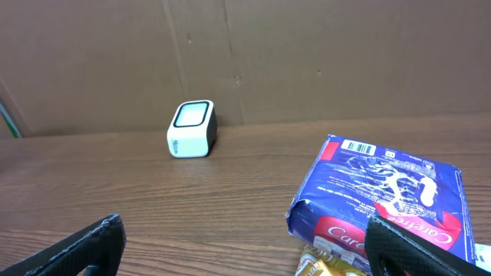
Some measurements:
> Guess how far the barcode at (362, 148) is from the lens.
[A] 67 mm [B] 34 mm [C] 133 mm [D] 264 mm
D
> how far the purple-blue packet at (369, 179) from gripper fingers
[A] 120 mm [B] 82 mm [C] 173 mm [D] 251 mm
C
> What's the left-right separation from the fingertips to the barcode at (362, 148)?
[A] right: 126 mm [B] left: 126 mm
A
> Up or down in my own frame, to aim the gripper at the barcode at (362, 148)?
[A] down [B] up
A
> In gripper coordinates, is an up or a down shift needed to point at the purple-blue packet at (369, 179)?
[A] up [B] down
B
